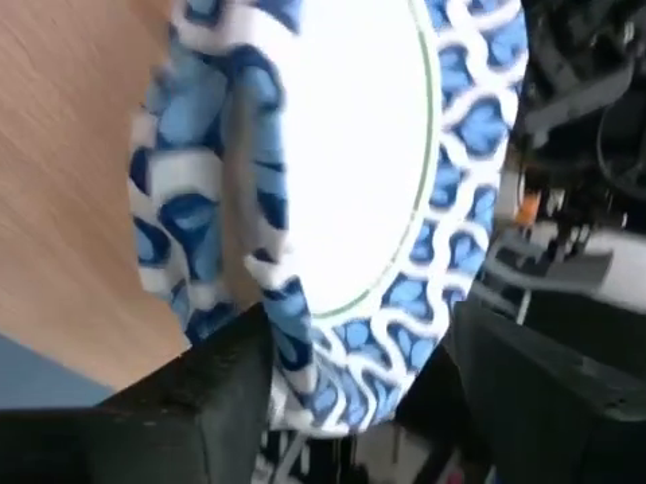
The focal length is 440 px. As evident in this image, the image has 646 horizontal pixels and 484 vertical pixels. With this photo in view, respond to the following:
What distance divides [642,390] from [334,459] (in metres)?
0.615

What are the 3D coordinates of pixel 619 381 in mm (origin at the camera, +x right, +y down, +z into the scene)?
(45, 21, 65)

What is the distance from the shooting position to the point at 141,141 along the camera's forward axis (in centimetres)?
8.5

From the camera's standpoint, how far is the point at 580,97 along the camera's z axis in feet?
0.763

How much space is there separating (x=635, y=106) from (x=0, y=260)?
35.7cm

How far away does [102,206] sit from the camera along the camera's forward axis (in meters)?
0.131

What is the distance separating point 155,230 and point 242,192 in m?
0.023

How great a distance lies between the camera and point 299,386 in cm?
9.7

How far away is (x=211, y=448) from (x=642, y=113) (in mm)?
343

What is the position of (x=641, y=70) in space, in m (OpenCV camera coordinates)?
(0.212, -0.114, 0.287)

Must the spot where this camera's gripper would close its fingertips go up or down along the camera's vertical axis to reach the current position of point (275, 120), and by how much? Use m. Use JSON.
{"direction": "up", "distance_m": 0.041}

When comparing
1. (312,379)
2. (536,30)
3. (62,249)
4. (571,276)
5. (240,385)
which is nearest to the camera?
(240,385)

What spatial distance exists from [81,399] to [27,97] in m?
0.091

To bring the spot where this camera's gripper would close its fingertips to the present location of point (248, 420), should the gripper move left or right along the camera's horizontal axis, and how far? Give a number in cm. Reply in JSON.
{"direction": "left", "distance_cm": 2.5}

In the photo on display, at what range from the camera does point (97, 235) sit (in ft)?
0.433

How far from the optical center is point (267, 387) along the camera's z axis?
9.4 centimetres

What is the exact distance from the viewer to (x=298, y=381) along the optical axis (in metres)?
0.097

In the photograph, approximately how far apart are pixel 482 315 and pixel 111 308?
115 mm

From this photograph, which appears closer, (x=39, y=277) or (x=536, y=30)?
(x=39, y=277)

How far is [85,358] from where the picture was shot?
0.139 meters

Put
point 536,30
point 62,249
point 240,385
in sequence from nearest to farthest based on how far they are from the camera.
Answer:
point 240,385, point 62,249, point 536,30

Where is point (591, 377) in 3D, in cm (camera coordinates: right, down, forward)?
(4.1, 2.1, 6.6)

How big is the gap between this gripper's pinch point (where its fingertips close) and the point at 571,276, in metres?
2.221

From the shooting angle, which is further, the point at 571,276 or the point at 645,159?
the point at 571,276

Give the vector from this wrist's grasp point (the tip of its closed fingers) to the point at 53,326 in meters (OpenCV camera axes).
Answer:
(-0.090, 0.005, 0.018)

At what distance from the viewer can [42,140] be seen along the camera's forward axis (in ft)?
0.369

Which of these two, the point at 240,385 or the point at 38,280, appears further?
the point at 38,280
